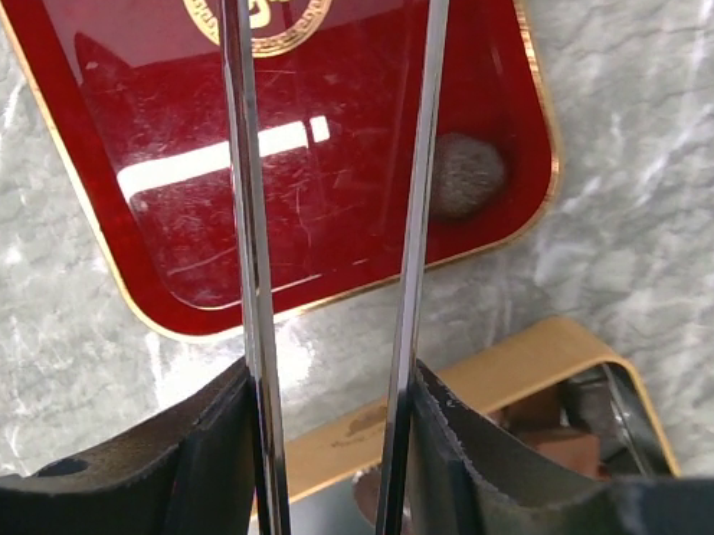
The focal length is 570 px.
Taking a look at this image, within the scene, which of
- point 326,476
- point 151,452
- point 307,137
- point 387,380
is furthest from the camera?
point 387,380

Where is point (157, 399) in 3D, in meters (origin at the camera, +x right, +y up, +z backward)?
(-0.086, -0.057, -0.241)

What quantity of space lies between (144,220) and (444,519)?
184mm

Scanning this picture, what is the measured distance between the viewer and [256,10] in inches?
8.24

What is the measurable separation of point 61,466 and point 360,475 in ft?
0.54

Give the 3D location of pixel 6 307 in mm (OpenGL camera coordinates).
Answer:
(-147, -17, -234)

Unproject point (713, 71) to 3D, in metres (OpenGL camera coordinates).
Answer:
(0.133, 0.073, -0.213)

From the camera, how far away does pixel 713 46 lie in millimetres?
211

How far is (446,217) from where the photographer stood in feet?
0.69

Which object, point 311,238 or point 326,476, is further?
point 311,238

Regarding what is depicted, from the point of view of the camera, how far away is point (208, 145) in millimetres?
218

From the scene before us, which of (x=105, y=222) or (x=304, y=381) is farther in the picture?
(x=304, y=381)

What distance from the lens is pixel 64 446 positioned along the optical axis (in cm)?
24.5

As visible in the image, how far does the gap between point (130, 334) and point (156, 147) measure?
0.08m

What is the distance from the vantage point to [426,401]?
0.11 m

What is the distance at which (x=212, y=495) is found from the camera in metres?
0.09

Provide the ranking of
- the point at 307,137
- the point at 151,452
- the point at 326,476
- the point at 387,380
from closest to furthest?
the point at 151,452 < the point at 326,476 < the point at 307,137 < the point at 387,380

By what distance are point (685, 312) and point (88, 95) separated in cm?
25.1

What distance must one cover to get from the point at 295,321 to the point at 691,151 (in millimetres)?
169

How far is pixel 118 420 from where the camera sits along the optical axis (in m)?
0.24

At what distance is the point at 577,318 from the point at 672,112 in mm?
86

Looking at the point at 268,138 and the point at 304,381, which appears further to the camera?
the point at 304,381

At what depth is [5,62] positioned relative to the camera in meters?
0.22
